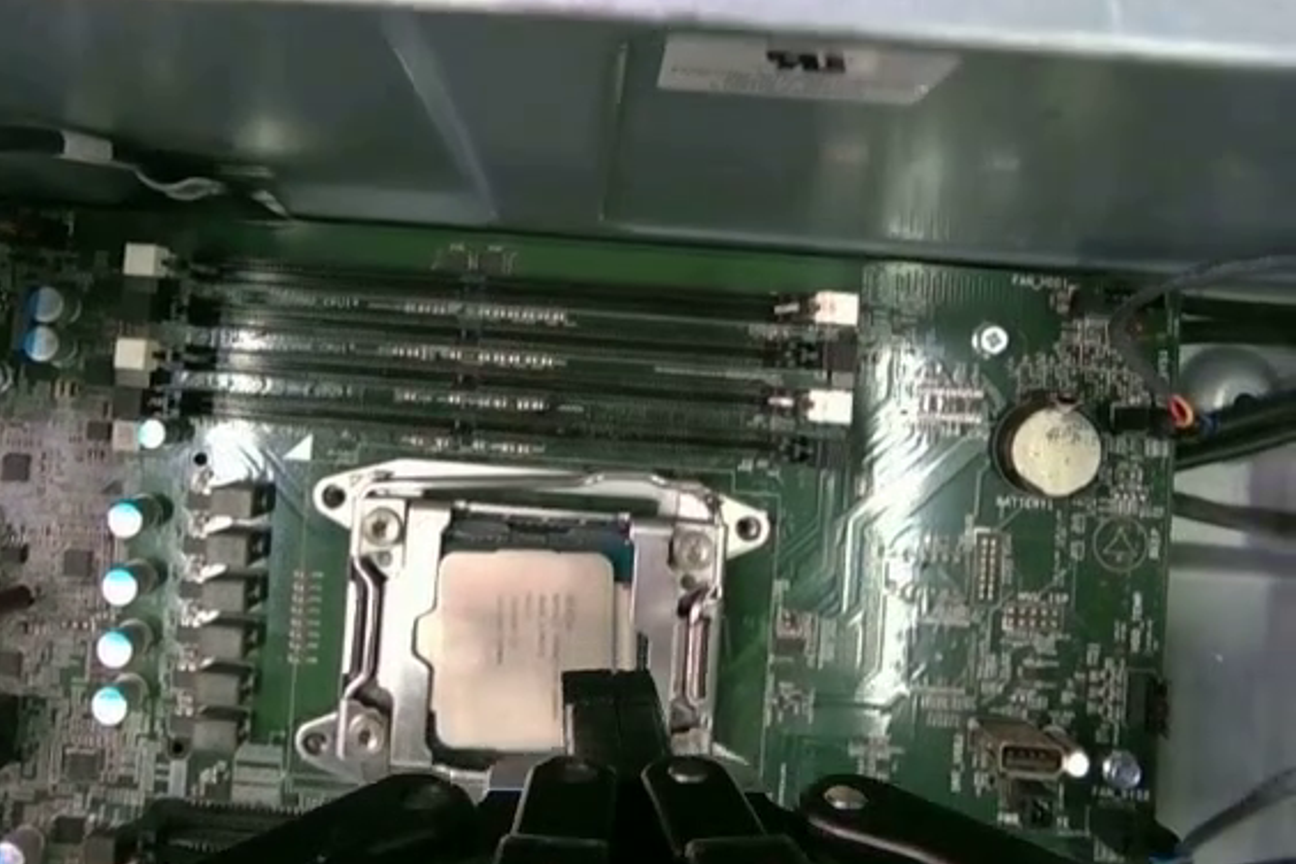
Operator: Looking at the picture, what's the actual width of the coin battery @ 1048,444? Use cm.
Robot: 2.3 centimetres.
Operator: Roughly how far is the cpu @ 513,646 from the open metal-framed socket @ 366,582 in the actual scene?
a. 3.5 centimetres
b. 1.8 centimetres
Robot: a
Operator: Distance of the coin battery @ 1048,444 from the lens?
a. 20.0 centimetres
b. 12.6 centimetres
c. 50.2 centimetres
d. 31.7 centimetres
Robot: a
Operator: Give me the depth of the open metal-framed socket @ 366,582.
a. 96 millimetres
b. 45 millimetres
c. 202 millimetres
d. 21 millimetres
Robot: c
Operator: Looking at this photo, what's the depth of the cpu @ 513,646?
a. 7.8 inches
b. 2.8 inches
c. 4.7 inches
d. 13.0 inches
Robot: a
